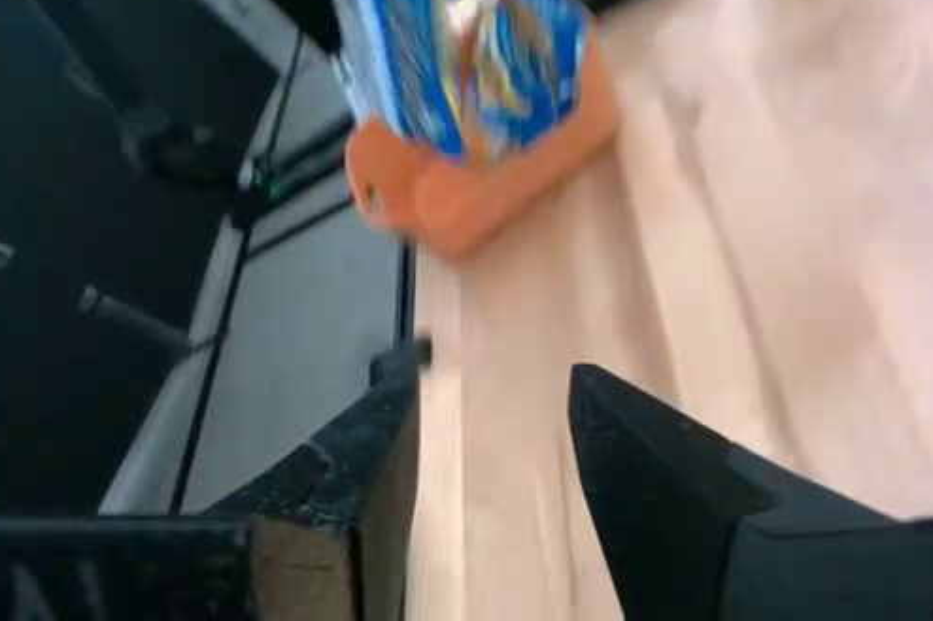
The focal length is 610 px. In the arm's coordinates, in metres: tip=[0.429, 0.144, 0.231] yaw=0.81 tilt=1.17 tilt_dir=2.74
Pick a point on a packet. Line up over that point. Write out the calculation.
Packet: at (391, 36)
Going straight down, the gripper lands at: (815, 605)
Error right in the image ≈ -0.049 m
Error up in the image ≈ 0.203 m
Image right, in the arm's axes = (cos(yaw), sin(yaw)) = (cos(0.81), sin(0.81)) = (0.689, 0.724)
Image up, in the arm's axes = (-sin(yaw), cos(yaw)) = (-0.724, 0.689)
Move = error right · image right + error up · image up = -0.049 · (0.689, 0.724) + 0.203 · (-0.724, 0.689) = (-0.181, 0.104) m
New position = tip + move = (0.429, 0.144) + (-0.181, 0.104) = (0.248, 0.248) m
Distance to move = √((-0.181)² + 0.104²) = 0.209 m
Lined up already (within 0.02 m)? 0.209 ≥ 0.02, so no
